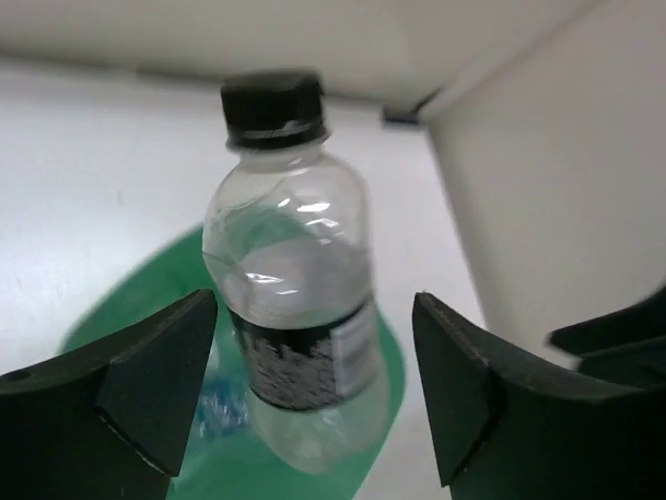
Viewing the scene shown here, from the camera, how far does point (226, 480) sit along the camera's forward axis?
367mm

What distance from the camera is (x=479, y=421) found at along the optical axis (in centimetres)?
8.2

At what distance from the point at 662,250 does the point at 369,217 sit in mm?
434

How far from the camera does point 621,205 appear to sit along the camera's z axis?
654mm

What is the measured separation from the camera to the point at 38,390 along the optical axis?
0.205 feet

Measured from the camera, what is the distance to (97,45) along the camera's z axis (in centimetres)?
49.8

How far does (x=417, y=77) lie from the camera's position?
759 millimetres

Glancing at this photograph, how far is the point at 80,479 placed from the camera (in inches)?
2.81

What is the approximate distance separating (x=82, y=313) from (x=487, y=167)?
2.357 feet

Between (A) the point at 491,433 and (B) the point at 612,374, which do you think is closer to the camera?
(A) the point at 491,433

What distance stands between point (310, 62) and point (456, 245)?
1.435 feet

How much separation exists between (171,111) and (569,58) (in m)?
0.627

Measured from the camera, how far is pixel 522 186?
780 mm

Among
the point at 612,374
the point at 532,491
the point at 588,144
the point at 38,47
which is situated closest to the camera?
the point at 532,491

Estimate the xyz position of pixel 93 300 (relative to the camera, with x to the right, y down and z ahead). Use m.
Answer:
(-0.268, 0.056, 0.473)

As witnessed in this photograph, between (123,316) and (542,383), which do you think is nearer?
(542,383)

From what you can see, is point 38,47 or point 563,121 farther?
point 563,121

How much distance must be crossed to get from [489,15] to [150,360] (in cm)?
71.1

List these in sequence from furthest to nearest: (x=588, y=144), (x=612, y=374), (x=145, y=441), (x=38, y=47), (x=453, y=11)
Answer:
(x=588, y=144)
(x=453, y=11)
(x=38, y=47)
(x=612, y=374)
(x=145, y=441)

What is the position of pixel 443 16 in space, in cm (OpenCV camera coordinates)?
(15.9, -33.5, 61.5)

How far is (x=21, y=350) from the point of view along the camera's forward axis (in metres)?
0.425

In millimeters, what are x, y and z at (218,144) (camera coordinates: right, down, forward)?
(-166, -152, 620)

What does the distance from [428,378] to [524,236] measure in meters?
0.738
